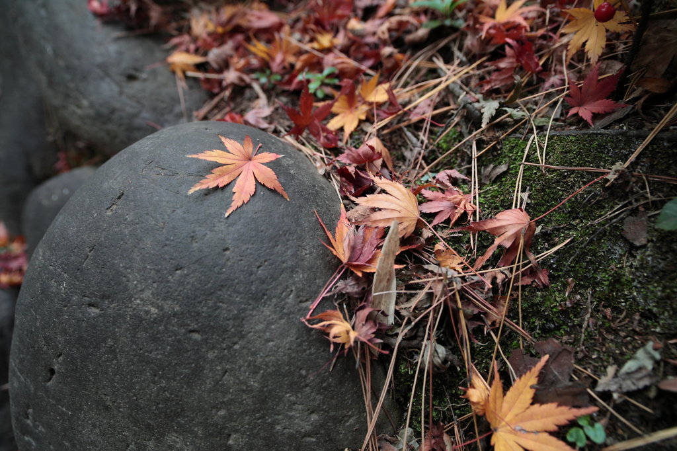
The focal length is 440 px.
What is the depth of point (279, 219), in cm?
26.8
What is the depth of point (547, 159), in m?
0.28
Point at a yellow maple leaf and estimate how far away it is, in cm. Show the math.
Pixel: (392, 207)
Endpoints: (359, 198), (418, 220)
Size in the image = sqrt((418 - 359)^2 + (220 - 198)^2) = 63 px
Physical size ≈ 3.9 cm
Distance from the camera = focal length * physical size / size in the image = 440 * 3.9 / 63 = 27.2 cm
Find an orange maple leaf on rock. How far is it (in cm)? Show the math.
Pixel: (238, 168)
Endpoints: (188, 155), (276, 176)
Size in the image = sqrt((276 - 188)^2 + (176 - 155)^2) = 90 px
Physical size ≈ 5.7 cm
Distance from the camera = focal length * physical size / size in the image = 440 * 5.7 / 90 = 27.9 cm
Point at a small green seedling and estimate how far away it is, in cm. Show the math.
Pixel: (318, 81)
Endpoints: (297, 79), (338, 79)
Size in the image = 338 - 297 = 41 px
Physical size ≈ 3.6 cm
Distance from the camera = focal length * physical size / size in the image = 440 * 3.6 / 41 = 38.6 cm
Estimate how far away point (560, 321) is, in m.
0.25
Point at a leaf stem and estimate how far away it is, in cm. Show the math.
Pixel: (567, 198)
Endpoints: (529, 222), (605, 174)
Size in the image = sqrt((605 - 529)^2 + (222 - 174)^2) = 90 px
Physical size ≈ 5.5 cm
Distance from the camera = focal length * physical size / size in the image = 440 * 5.5 / 90 = 26.9 cm
